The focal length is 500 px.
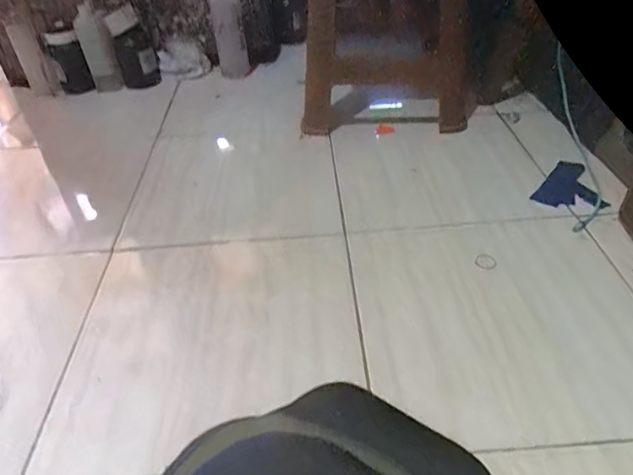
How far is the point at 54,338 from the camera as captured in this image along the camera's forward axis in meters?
0.895

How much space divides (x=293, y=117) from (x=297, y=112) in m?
0.014

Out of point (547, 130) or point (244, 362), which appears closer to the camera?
point (244, 362)

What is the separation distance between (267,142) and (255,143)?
27mm

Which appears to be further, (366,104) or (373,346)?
(366,104)

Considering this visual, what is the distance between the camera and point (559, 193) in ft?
2.950

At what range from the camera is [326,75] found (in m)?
1.024

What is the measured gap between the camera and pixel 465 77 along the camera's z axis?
1154 mm

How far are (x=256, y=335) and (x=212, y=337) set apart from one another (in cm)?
6.7

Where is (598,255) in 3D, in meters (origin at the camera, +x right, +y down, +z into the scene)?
(0.435, 0.028, 0.771)

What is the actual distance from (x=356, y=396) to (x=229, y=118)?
0.600 m

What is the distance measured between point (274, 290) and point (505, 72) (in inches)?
31.68

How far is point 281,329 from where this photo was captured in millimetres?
757

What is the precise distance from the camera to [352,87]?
1078 millimetres

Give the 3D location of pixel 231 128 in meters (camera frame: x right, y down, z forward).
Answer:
(-0.169, -0.218, 0.999)

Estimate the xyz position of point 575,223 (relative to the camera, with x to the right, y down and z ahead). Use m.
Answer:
(0.432, -0.023, 0.836)

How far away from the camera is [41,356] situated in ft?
2.893

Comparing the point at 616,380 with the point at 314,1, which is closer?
the point at 616,380

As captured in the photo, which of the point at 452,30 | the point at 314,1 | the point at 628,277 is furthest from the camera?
the point at 452,30

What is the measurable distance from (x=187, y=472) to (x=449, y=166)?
2.589 feet

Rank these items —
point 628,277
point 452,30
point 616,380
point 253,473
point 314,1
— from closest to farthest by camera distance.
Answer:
1. point 253,473
2. point 616,380
3. point 628,277
4. point 314,1
5. point 452,30

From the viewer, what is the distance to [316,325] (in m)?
0.761

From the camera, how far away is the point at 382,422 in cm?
55.1
